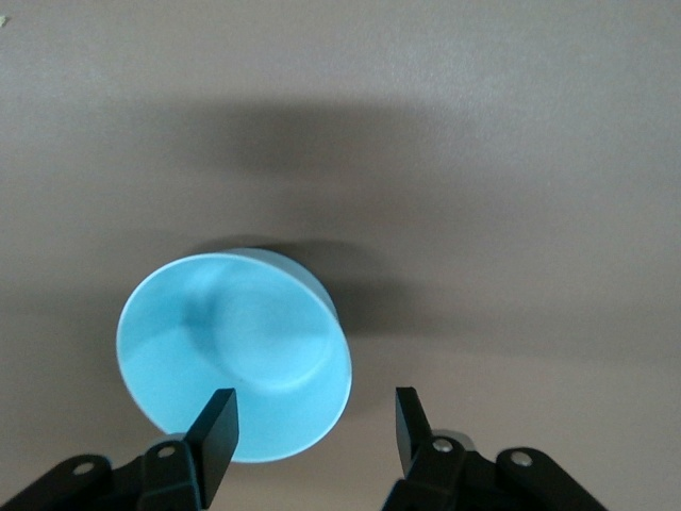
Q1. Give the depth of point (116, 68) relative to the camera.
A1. about 0.211 metres

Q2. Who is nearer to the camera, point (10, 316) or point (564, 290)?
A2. point (564, 290)

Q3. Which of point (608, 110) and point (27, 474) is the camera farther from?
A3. point (27, 474)

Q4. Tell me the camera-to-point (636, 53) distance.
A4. about 0.190 metres

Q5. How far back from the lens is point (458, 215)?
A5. about 0.220 metres

